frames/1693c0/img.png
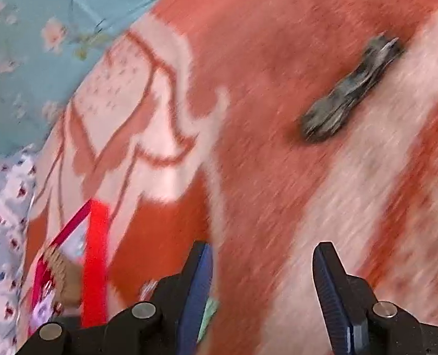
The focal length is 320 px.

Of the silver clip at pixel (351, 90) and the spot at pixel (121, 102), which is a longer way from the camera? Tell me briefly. Probably the spot at pixel (121, 102).
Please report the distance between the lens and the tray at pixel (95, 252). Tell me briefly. It's roughly 33.7 centimetres from the lens.
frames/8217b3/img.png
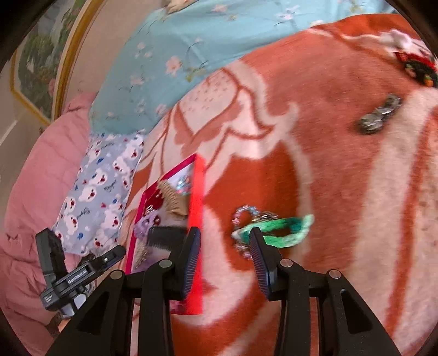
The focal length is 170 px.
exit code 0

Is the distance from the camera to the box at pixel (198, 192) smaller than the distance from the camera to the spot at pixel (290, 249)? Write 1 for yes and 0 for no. 0
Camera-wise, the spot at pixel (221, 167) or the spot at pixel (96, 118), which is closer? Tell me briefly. Closer: the spot at pixel (221, 167)
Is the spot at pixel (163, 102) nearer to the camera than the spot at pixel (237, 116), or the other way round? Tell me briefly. I'd say the spot at pixel (237, 116).
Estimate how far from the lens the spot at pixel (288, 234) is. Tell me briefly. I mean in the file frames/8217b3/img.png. 15.6 centimetres.
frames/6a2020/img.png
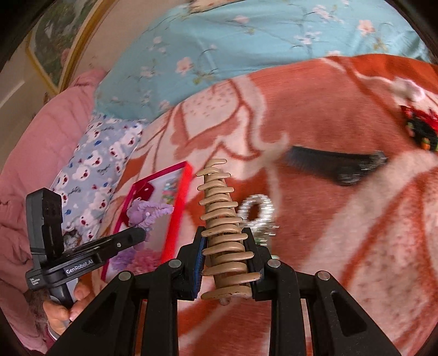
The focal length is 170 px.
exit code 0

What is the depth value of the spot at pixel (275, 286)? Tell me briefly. Around 6.6 centimetres.
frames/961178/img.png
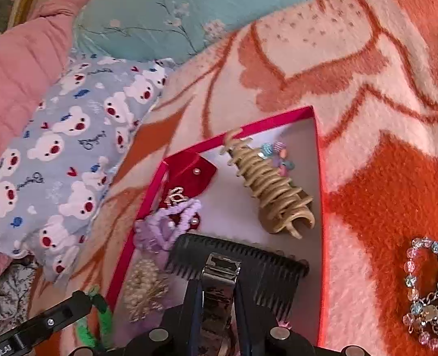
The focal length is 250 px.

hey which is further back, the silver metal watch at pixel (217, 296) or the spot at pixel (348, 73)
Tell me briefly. The spot at pixel (348, 73) lies farther out.
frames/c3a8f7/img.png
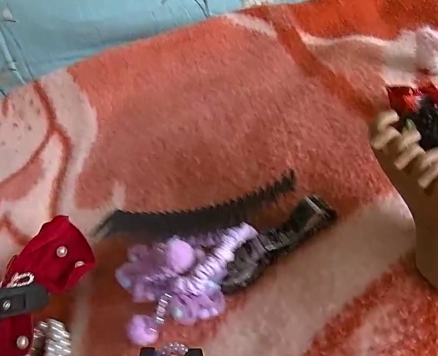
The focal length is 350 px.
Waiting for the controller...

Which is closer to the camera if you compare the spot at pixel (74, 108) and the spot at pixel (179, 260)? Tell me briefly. Pretty sure it's the spot at pixel (179, 260).
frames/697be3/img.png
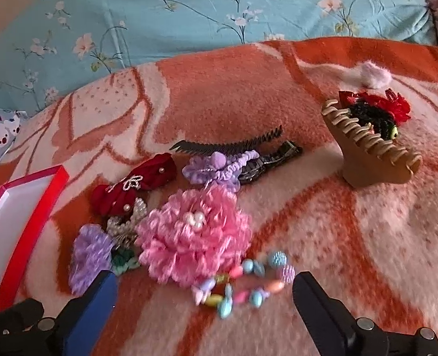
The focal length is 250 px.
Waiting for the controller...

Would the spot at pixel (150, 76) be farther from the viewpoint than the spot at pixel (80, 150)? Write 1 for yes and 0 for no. 1
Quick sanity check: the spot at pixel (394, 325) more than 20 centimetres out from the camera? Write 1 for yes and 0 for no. 0
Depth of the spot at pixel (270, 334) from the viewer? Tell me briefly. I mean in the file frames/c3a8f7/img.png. 15.5 centimetres.
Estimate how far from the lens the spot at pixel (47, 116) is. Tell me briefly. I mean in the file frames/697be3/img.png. 48.1 centimetres.
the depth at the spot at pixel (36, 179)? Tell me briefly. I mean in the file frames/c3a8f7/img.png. Looks like 36.5 centimetres.
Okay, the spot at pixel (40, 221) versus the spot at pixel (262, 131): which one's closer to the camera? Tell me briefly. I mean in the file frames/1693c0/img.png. It looks like the spot at pixel (262, 131) is nearer.
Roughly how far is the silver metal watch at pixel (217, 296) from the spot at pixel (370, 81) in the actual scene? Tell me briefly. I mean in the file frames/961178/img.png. Roughly 28.0 centimetres.
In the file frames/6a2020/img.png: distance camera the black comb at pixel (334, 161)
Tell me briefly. 19.3 centimetres, roughly.
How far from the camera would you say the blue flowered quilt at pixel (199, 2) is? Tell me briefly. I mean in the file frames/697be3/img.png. Around 43.5 centimetres.
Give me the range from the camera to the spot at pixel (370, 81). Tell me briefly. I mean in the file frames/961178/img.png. Its depth is about 23.9 centimetres.
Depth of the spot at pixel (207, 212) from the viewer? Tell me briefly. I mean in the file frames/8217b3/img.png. I'd estimate 26.9 centimetres.
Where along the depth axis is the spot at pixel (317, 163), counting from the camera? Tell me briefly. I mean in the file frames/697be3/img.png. 24.1 centimetres, roughly.
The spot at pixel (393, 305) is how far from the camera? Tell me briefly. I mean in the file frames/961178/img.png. I'd say 11.2 centimetres.
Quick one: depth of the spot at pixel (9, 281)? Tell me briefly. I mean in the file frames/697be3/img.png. I'd say 19.2 centimetres.
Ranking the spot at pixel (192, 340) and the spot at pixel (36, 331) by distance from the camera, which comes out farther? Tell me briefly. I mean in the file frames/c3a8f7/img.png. The spot at pixel (36, 331) is more distant.
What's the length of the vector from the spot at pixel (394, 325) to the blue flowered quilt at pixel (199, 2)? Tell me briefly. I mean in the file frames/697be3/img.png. About 58.9 centimetres apart.
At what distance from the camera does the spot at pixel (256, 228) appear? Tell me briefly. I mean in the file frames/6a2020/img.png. I'd say 21.3 centimetres.
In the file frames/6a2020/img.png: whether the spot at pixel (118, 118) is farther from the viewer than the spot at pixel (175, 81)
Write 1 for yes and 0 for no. 1
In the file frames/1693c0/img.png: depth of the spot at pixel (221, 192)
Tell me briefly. 25.9 centimetres or so.
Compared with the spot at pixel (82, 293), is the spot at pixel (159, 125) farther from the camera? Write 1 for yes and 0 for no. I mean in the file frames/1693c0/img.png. 1
